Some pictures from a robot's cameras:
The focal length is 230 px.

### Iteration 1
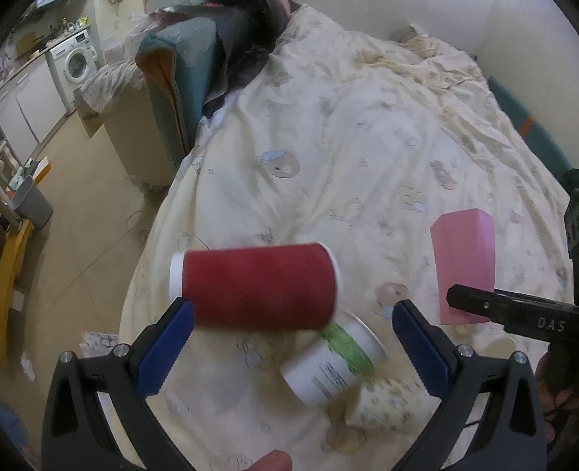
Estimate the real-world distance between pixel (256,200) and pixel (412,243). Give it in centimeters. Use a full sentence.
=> A straight line from pixel (256,200) to pixel (412,243) would be 22.2 cm long.

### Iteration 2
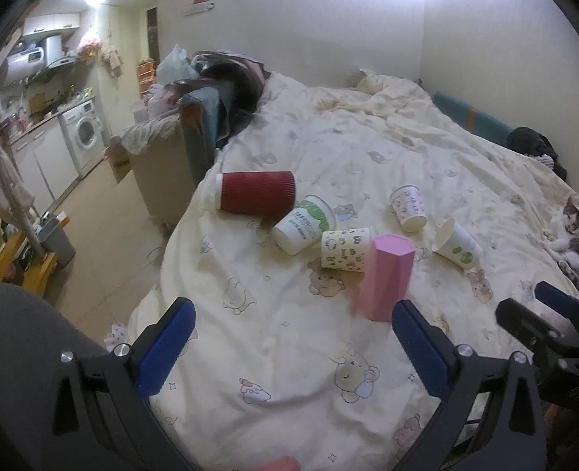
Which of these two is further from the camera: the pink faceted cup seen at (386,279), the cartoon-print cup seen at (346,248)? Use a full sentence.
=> Measured from the camera, the farther of the pink faceted cup seen at (386,279) and the cartoon-print cup seen at (346,248) is the cartoon-print cup.

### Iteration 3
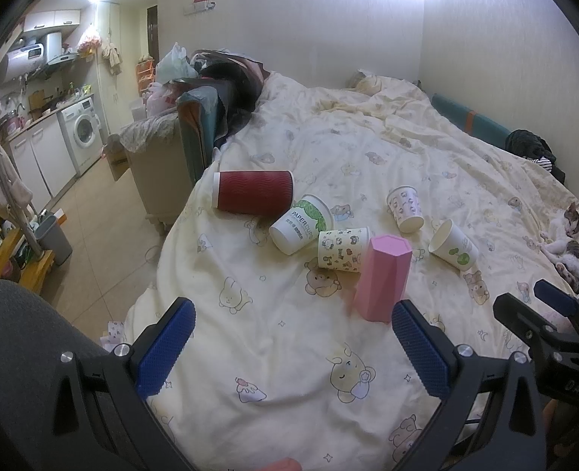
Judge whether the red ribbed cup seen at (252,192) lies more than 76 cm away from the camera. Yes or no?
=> No.
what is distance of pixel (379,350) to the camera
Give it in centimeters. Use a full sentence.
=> The range from the camera to pixel (379,350) is 23.5 cm.
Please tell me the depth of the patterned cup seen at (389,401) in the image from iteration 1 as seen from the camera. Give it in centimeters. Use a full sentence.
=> From where the picture was taken, the patterned cup seen at (389,401) in the image from iteration 1 is about 15.4 cm away.
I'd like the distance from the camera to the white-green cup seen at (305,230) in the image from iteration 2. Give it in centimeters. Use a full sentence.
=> Measured from the camera, the white-green cup seen at (305,230) in the image from iteration 2 is 33.4 cm away.
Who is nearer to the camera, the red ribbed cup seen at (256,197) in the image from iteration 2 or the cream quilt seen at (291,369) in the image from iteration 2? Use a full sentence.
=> The red ribbed cup seen at (256,197) in the image from iteration 2 and the cream quilt seen at (291,369) in the image from iteration 2 differ in depth, and the closer of them is the cream quilt.
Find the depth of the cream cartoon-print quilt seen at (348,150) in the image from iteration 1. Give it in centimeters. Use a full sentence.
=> The cream cartoon-print quilt seen at (348,150) in the image from iteration 1 sits 36.4 cm from the camera.
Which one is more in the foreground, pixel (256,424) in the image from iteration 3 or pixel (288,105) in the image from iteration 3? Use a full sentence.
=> Looking at pixel (256,424) in the image from iteration 3 and pixel (288,105) in the image from iteration 3, the camera sits closer to pixel (256,424) in the image from iteration 3.
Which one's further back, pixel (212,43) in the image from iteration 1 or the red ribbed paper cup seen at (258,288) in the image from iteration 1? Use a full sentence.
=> Comparing pixel (212,43) in the image from iteration 1 with the red ribbed paper cup seen at (258,288) in the image from iteration 1, the object at greater depth is pixel (212,43) in the image from iteration 1.
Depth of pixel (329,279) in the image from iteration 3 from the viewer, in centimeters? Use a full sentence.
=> The range from the camera to pixel (329,279) in the image from iteration 3 is 31.9 cm.
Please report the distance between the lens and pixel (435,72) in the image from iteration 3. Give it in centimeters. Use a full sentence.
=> In camera coordinates, pixel (435,72) in the image from iteration 3 has a depth of 117.9 cm.
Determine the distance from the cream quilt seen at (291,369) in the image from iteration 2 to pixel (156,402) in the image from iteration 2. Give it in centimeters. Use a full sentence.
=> The vector from the cream quilt seen at (291,369) in the image from iteration 2 to pixel (156,402) in the image from iteration 2 has a length of 14.0 cm.
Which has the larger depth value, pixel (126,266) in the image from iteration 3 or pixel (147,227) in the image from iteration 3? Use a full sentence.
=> Looking at pixel (126,266) in the image from iteration 3 and pixel (147,227) in the image from iteration 3, the one further back is pixel (147,227) in the image from iteration 3.
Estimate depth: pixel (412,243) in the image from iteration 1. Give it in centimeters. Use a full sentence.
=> Pixel (412,243) in the image from iteration 1 sits 29.8 cm from the camera.
